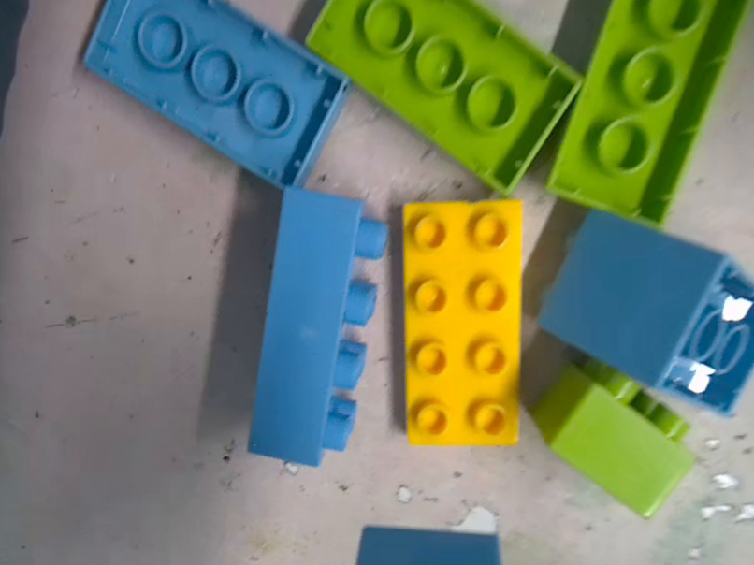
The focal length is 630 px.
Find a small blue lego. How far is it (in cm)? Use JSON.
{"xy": [312, 360], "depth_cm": 15.8}
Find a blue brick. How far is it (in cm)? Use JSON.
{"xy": [181, 49], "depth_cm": 16.0}
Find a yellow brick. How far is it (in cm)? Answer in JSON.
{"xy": [462, 239], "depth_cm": 17.0}
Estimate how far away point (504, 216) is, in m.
0.164
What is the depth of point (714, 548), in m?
0.192
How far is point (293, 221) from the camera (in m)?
0.153
